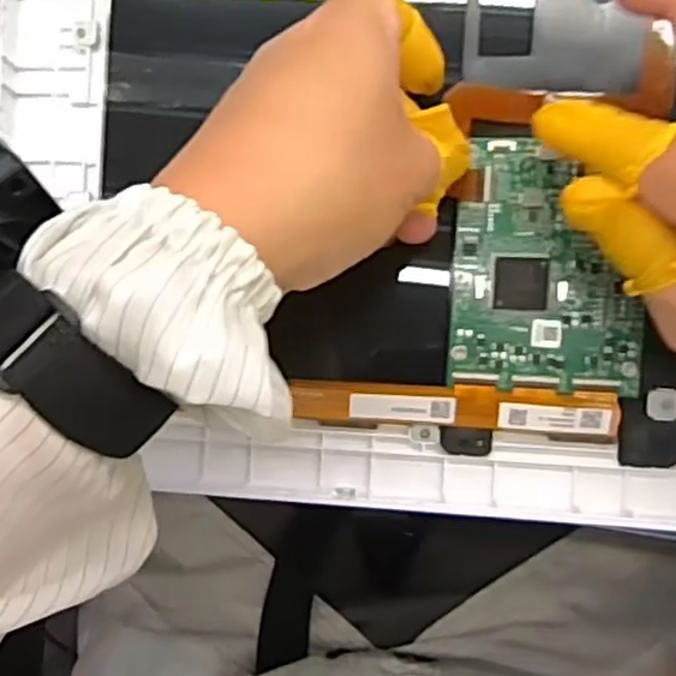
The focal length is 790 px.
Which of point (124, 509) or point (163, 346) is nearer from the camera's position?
point (163, 346)

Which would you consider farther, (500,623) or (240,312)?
(500,623)

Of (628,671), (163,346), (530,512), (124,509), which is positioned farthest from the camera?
(628,671)

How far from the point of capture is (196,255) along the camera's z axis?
194 mm

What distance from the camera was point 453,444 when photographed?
1.020ft

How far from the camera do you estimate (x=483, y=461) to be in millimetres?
312

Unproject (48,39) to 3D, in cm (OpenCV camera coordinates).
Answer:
(-12.1, -12.4, 33.4)

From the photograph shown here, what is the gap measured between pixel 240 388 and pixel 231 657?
0.35m

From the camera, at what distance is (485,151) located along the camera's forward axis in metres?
0.31

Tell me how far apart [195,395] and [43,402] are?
38 millimetres

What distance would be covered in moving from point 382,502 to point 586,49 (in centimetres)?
18.7

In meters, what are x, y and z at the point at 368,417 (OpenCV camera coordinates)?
(0.011, 0.031, 0.310)

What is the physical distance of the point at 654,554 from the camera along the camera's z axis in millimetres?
485

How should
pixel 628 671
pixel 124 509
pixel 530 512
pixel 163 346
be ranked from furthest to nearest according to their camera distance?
pixel 628 671, pixel 530 512, pixel 124 509, pixel 163 346

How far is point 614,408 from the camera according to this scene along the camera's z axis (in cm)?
30.2

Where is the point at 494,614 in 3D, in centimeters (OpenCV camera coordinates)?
(9.7, 17.2, 48.9)

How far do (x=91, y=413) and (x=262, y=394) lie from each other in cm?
4.5

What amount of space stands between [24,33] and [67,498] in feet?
0.74

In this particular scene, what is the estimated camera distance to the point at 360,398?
1.013ft

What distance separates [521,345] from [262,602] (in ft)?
0.93

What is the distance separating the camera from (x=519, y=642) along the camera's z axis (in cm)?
48.0

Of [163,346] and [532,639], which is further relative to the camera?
[532,639]

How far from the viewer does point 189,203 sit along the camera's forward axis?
19.8cm
